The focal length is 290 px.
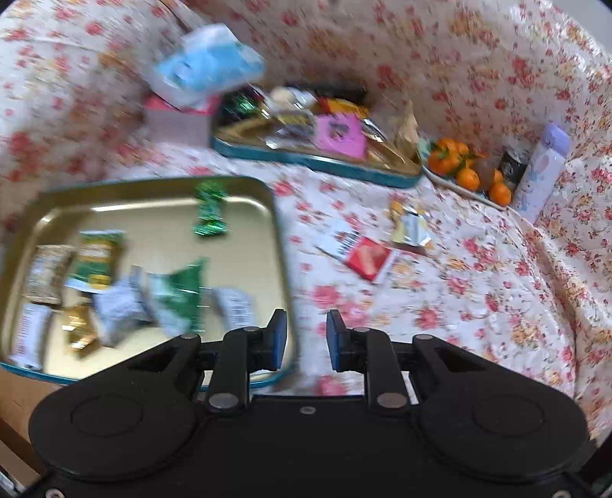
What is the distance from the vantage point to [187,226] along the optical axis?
27.7cm

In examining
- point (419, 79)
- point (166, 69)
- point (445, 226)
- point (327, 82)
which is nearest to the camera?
point (166, 69)

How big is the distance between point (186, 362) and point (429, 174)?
41.5 centimetres

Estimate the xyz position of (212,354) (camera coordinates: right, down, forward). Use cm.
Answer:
(-3.3, 3.5, 8.8)

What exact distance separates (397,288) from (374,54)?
1.168 ft

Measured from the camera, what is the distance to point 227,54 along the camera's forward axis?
0.313 meters

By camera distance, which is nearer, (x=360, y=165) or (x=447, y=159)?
(x=360, y=165)

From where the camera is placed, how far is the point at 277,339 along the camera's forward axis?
104mm

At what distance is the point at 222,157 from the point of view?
1.158ft

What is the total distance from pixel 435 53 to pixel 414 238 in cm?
29.9

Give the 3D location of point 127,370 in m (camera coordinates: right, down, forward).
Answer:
(-0.050, 0.033, 0.062)

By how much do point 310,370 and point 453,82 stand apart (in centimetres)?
46.5

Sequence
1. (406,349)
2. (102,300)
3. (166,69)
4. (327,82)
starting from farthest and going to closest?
(327,82) → (166,69) → (102,300) → (406,349)

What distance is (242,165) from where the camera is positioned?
0.343 metres

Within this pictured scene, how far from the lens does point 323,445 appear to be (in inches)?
1.87

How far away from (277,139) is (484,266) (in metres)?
0.313

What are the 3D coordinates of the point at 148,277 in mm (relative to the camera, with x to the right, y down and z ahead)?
(-140, 24, 220)

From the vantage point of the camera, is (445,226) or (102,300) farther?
(445,226)

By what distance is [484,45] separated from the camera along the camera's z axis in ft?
0.938

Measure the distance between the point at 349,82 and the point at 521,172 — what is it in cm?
35.6

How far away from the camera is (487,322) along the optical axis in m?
0.277

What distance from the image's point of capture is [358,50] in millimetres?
362

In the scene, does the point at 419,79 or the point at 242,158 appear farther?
the point at 419,79
